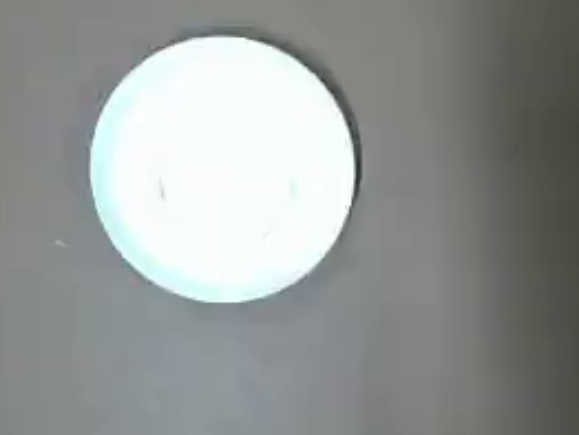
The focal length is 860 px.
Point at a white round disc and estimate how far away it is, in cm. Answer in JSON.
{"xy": [219, 149], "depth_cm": 60.9}
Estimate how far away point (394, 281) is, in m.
0.621
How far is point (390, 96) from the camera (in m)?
0.607
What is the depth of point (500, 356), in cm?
62.6
